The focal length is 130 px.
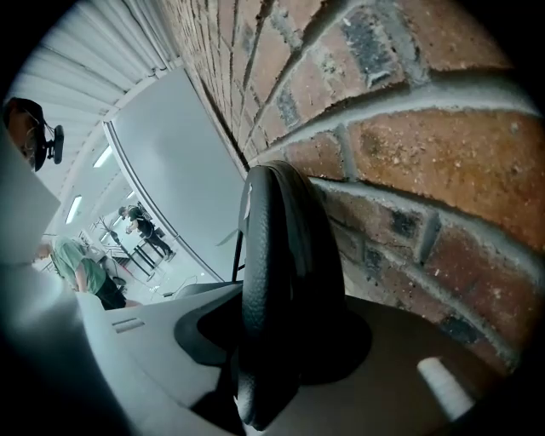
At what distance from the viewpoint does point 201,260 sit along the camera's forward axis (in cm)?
74.9

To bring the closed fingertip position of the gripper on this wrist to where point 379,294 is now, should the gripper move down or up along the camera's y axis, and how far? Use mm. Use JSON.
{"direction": "down", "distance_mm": 45}

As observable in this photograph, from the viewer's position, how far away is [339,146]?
0.285ft

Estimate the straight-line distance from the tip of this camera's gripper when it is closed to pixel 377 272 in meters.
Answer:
0.13

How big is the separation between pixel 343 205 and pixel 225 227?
2.273ft

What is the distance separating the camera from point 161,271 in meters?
2.12

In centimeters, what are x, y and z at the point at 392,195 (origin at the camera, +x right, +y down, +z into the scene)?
(7.9, -1.7, 6.7)

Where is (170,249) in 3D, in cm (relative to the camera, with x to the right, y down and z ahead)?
(-231.0, 64.3, 243.0)

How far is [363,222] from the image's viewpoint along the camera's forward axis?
111 millimetres

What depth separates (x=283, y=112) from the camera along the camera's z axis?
0.410 ft

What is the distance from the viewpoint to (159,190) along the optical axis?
534 mm

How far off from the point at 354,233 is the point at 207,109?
0.78m

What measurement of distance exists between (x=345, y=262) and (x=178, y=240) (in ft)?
2.68

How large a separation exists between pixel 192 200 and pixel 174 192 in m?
0.10

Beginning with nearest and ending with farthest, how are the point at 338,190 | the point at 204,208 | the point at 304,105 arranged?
the point at 304,105, the point at 338,190, the point at 204,208

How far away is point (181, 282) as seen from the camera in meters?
1.48

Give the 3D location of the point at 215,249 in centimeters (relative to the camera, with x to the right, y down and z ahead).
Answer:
(-36.0, 17.7, 75.2)

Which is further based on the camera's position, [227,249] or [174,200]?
[227,249]

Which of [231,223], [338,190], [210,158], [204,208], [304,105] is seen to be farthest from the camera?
[231,223]

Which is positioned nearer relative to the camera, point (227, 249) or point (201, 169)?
point (201, 169)

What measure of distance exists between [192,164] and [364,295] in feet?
2.58

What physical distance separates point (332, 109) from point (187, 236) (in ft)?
2.70

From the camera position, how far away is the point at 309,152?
130 mm

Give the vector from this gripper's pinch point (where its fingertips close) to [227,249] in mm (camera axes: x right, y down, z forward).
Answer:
(-277, 121, 668)

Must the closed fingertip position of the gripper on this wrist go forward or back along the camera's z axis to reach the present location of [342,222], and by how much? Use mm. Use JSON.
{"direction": "forward", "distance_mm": 40}

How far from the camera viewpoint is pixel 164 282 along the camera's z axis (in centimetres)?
167.8
